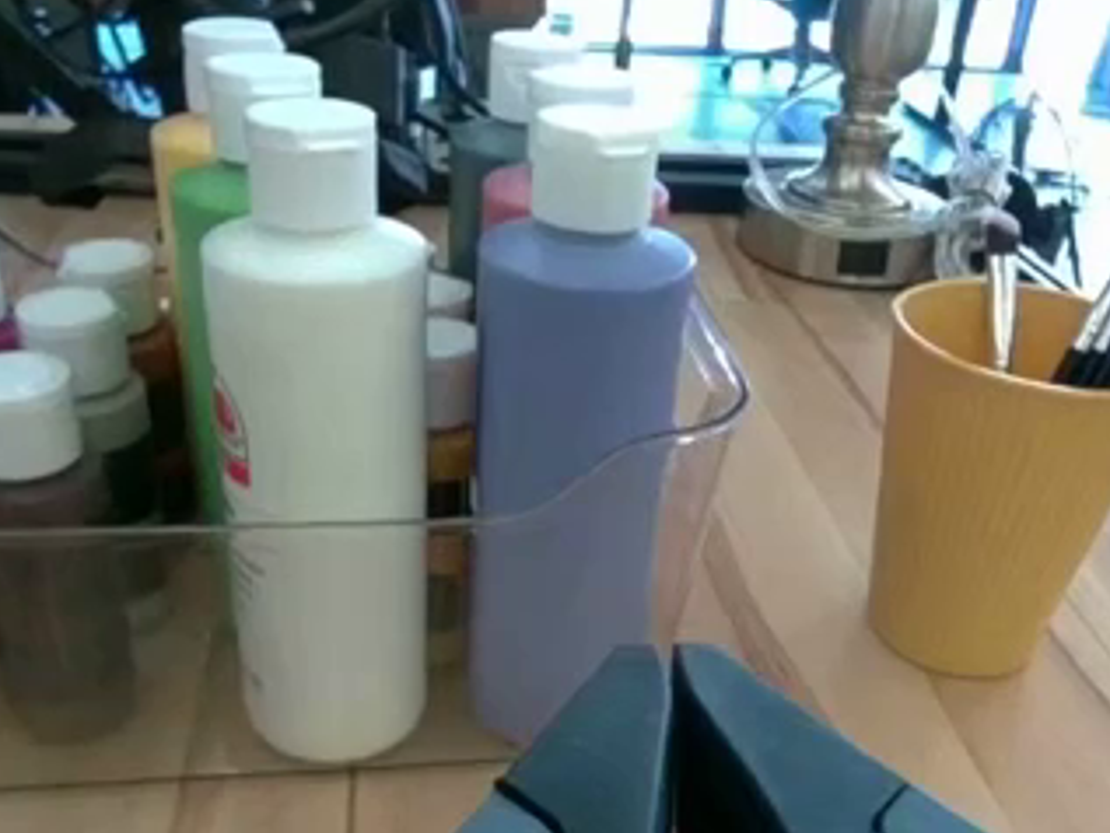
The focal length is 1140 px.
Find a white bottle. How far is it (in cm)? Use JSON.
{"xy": [313, 267], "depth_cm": 22.9}
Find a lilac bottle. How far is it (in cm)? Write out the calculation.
Pixel: (583, 274)
Edge pixels: (478, 417), (663, 431)
Apparent size = √((663 - 478)² + (431 - 417)²) = 186 px
Physical size ≈ 4.3 cm
Depth = focal length × physical size / apparent size = 1140 × 4.3 / 186 = 26.4 cm
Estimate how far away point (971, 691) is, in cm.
35.0
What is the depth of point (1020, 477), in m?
0.306
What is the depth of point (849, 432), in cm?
49.6
